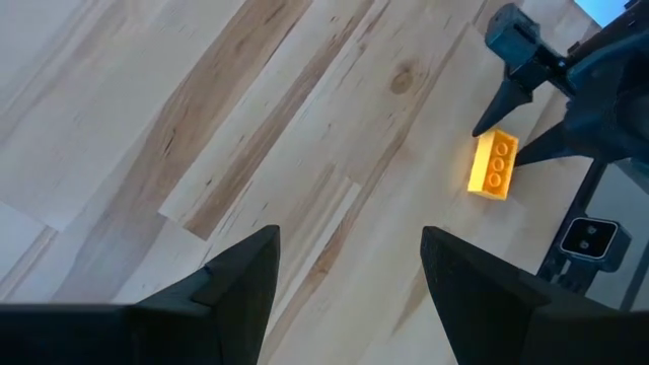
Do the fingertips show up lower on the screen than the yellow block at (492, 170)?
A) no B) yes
B
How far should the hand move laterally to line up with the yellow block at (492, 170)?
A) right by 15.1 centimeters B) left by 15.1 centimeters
A
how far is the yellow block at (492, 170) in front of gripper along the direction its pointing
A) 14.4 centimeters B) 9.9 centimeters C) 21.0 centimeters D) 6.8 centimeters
C
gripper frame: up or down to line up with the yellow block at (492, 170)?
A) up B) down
B
